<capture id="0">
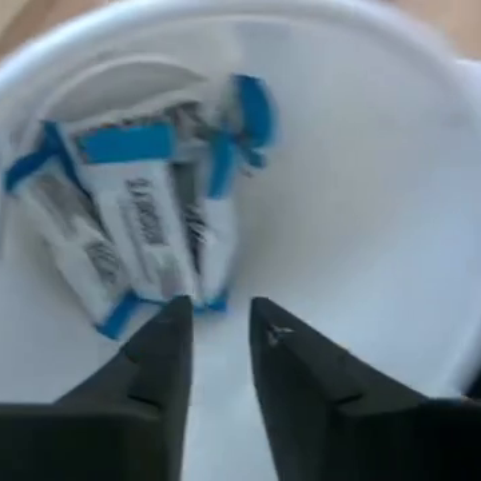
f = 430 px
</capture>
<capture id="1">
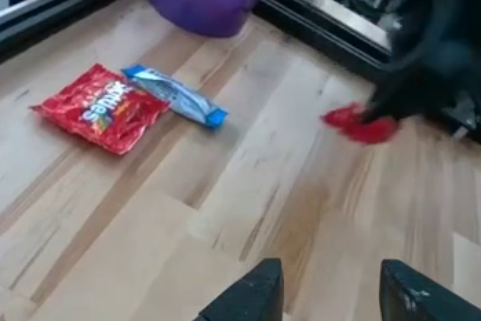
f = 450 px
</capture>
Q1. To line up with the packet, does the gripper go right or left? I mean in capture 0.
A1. left

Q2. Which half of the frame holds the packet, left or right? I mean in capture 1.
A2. right

